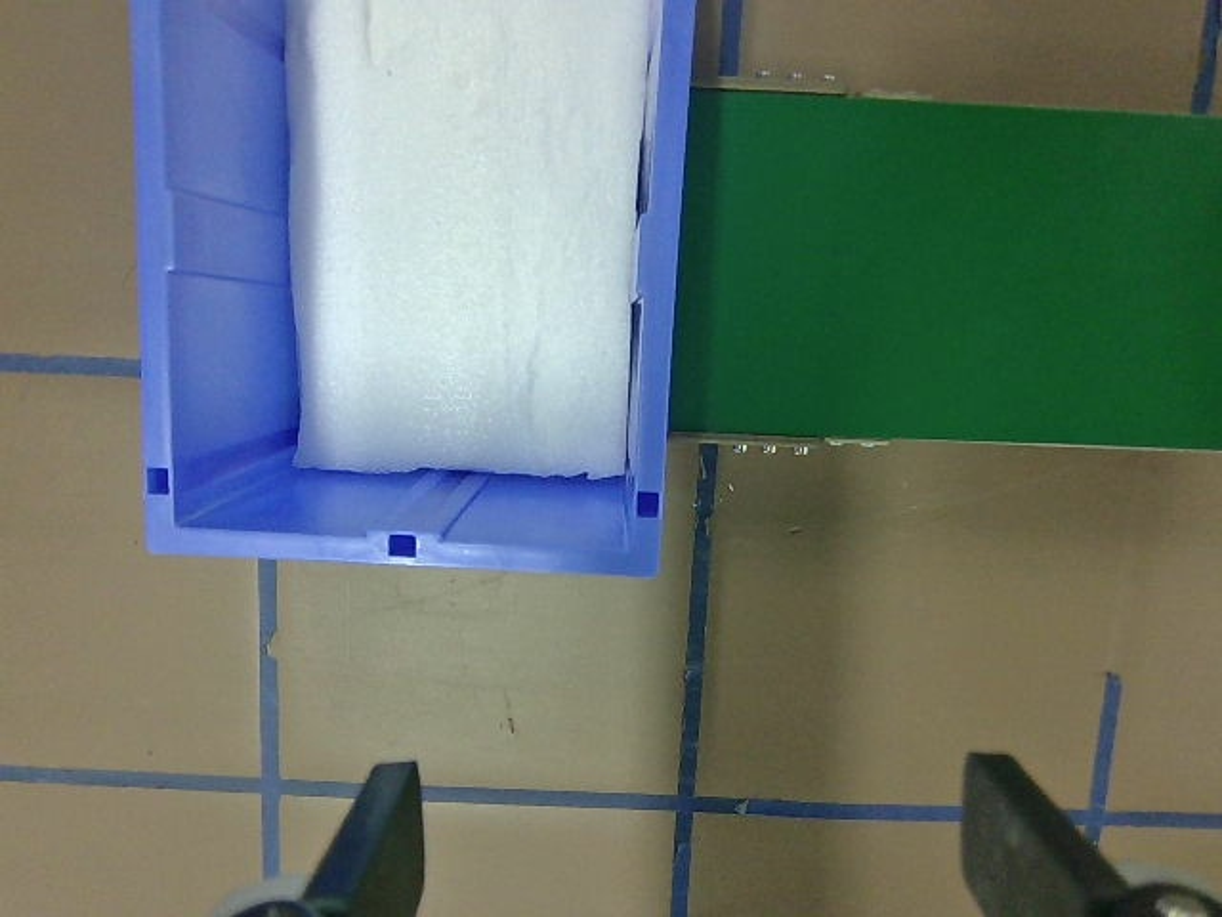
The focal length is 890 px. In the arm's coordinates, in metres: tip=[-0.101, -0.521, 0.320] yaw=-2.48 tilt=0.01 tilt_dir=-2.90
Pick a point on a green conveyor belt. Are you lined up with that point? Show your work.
Green conveyor belt: at (909, 268)
Where the gripper would land: (646, 552)
Gap right in the image ≈ 0.121 m
Gap up in the image ≈ 0.113 m
Image right, in the arm's axes = (cos(yaw), sin(yaw)) = (cos(-2.48), sin(-2.48)) = (-0.789, -0.614)
Image up, in the arm's axes = (-sin(yaw), cos(yaw)) = (0.614, -0.789)
Move = gap right × image right + gap up × image up = 0.121 × (-0.789, -0.614) + 0.113 × (0.614, -0.789) = (-0.026, -0.163) m
New position = tip + move = (-0.101, -0.521) + (-0.026, -0.163) = (-0.127, -0.684) m
Length of the move = √((-0.026)² + (-0.163)²) = 0.165 m
Lined up (within 0.02 m)? 0.165 ≥ 0.02, so no
